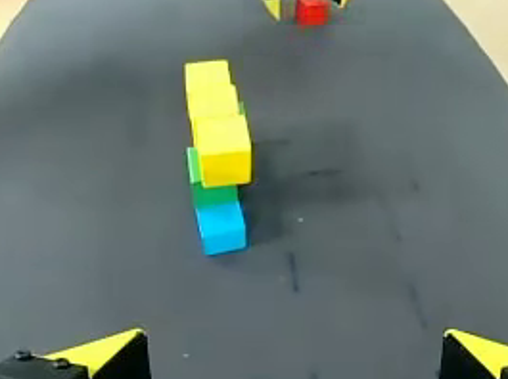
If they were exactly equal in size, which would fill more of the frame: the red cube at (311, 6) or the yellow cube at (223, 136)?
Answer: the yellow cube
Reading the image line by line, starting at the top like a page of text, which of the yellow cube at (223, 136) or the red cube at (311, 6) comes earlier?
Answer: the red cube
If this picture were rotated 180 degrees, would the red cube at (311, 6) end up to the left or right of the yellow cube at (223, 136)?
Answer: left
Pulled directly away from the camera, would the red cube at (311, 6) lead the way ahead of the yellow cube at (223, 136)?
Answer: yes
To move the red cube at (311, 6) onto the spot of the yellow cube at (223, 136) by the shortest path, which way does it go in the image, left or right?
Answer: left
